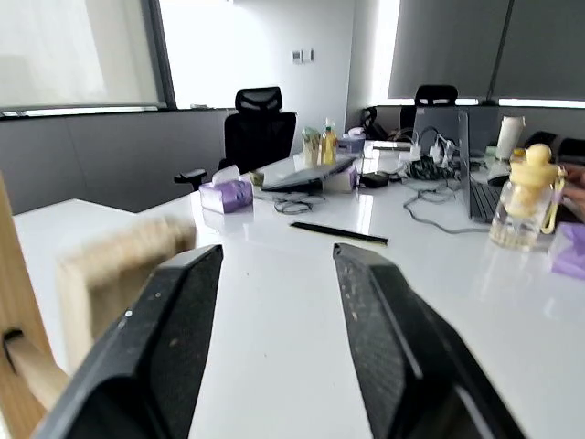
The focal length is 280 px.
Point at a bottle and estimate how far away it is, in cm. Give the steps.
Pixel: (531, 194)
Opposite edges: (515, 248), (547, 146)
Apparent span = sqrt((547 - 515)**2 + (248 - 146)**2) = 107 px
Physical span ~ 18.8 cm
Distance from the camera = focal length * physical span / apparent span = 280 * 18.8 / 107 = 49.2 cm
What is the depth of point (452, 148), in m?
1.121
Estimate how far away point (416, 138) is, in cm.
125.4
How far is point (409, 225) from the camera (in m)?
0.645
